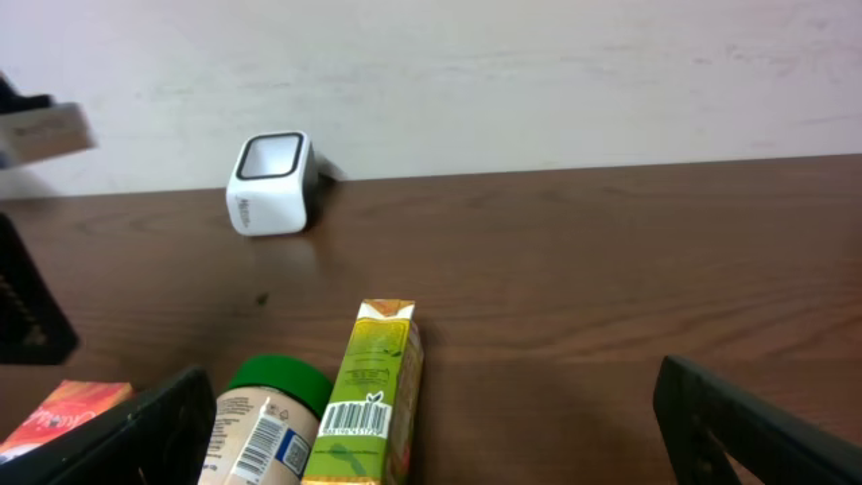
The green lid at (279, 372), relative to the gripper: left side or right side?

Hmm, left.

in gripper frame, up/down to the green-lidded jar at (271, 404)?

Shift 97 mm down to line up.

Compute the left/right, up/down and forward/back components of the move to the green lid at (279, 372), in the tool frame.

Using the gripper's own axes, the move from the fingertips to the green lid at (279, 372) is 81 mm to the left, 93 mm down and 114 mm forward.

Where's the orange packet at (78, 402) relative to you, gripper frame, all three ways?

224 mm to the left, 138 mm down and 136 mm forward to reach the orange packet at (78, 402).

